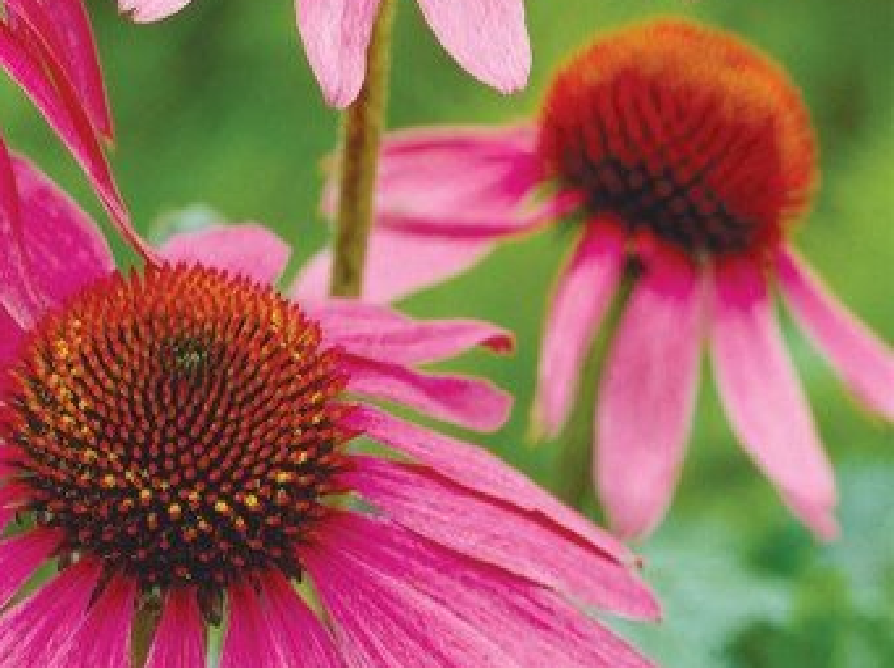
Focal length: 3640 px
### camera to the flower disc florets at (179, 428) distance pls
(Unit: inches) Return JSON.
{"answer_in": 14.4}

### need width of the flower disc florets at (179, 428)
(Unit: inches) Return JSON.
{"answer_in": 1.3}

